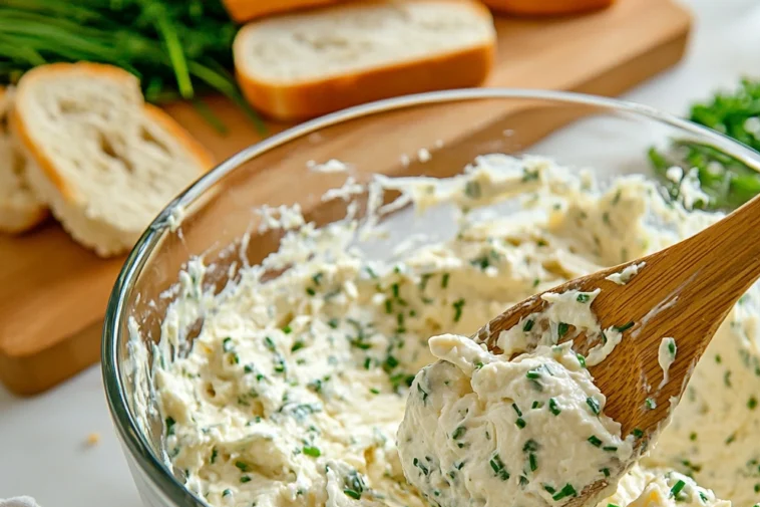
Query: How wide do my fingers need to spread to hold the sliced baguette near (101, 152), in centimeters?
Result: 5.3 cm
